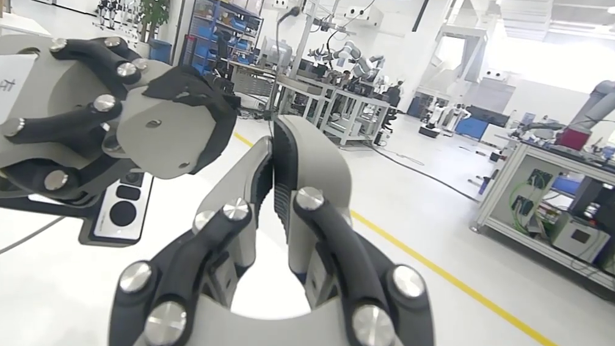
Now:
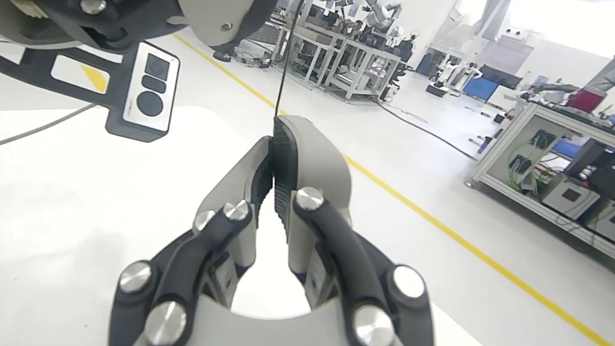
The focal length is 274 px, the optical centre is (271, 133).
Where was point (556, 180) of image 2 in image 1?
[562, 220]
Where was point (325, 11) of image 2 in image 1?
[314, 63]
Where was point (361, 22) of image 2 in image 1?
[349, 72]
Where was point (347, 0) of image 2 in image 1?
[333, 55]
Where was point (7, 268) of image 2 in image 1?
out of view
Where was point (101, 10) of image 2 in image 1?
[62, 185]
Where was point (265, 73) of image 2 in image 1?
[260, 123]
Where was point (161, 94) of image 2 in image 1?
[135, 201]
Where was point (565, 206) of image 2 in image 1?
[578, 248]
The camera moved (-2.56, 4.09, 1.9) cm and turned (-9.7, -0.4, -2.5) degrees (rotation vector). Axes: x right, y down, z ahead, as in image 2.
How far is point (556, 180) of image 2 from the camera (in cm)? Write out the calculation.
In image 1: (562, 220)
Lens distortion: small
Without the rotation = (562, 220) rotated by (9.7, 0.4, 2.5) degrees = (551, 184)
Disparity in x = 551 - 556 = -5 px, too small to triangulate
Estimated depth ≈ 243.8 cm
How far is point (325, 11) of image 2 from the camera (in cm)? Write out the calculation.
In image 1: (314, 63)
Lens distortion: small
Without the rotation = (314, 63) rotated by (9.7, 0.4, 2.5) degrees = (323, 13)
Disparity in x = 323 - 325 = -2 px, too small to triangulate
Estimated depth ≈ 399.8 cm
